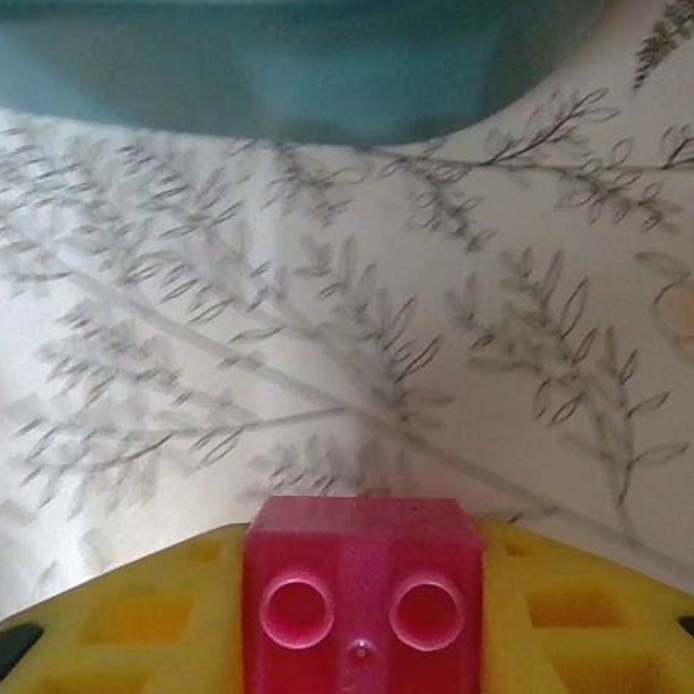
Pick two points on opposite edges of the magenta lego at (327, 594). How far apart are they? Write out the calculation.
Actual span ≈ 2.9 cm
Opposite edges: (243, 594), (482, 594)
Apparent span = 482 − 243 = 239 px
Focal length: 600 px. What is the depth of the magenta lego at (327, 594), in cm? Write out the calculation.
Depth = focal length × actual span ÷ apparent span = 600 × 2.9 ÷ 239 = 7.3 cm
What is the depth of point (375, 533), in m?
0.076
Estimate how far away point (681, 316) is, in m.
0.099
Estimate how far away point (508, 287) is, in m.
0.104
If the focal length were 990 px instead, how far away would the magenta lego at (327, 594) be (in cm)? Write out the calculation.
Depth = focal length × actual span ÷ apparent span = 990 × 2.9 ÷ 239 = 12.0 cm
